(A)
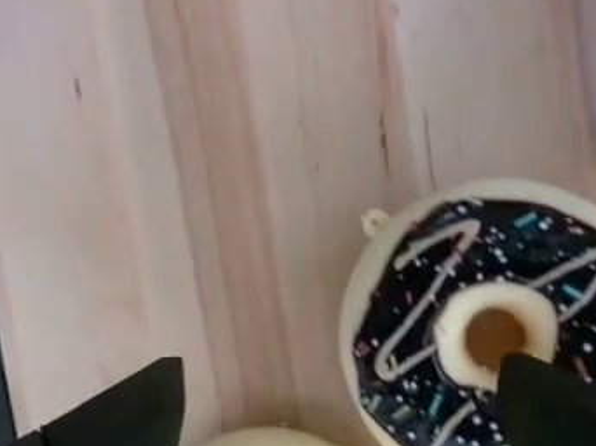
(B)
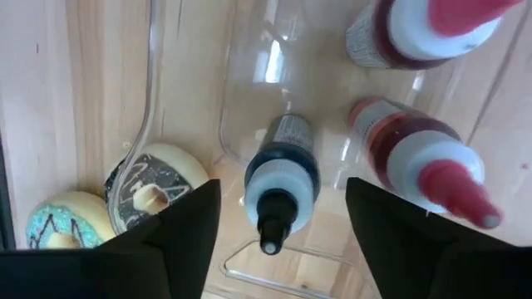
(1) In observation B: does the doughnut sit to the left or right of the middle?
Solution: Left
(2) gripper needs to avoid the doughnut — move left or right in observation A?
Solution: Left
